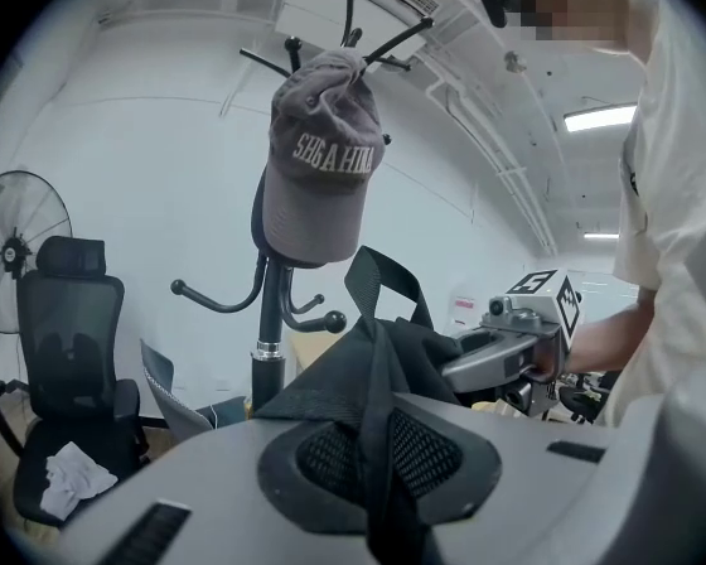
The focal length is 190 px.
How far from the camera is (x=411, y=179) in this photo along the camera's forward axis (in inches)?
59.52

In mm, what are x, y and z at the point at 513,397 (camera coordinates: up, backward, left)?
(-126, -146, -175)

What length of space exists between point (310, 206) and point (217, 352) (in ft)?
4.08

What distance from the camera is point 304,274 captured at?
3.967 feet

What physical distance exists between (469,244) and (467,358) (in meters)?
2.16

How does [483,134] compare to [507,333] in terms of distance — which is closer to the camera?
[507,333]

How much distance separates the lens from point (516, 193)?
1.82 meters

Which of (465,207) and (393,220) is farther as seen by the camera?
(465,207)

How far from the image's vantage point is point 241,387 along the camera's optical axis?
3.495ft

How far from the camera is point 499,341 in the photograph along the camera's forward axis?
0.15 meters

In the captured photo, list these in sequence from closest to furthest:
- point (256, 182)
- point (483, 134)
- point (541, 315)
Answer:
point (541, 315) < point (256, 182) < point (483, 134)

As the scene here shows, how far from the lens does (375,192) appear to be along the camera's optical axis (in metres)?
1.39

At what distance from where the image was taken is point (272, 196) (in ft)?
0.63

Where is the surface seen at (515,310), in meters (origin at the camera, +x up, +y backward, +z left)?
(-0.030, -0.169, -0.180)

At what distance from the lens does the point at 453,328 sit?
1.69 meters

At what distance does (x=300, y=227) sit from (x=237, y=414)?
967 mm

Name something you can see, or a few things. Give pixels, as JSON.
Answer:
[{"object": "backpack", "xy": [378, 362]}]

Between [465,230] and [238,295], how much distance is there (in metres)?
2.15
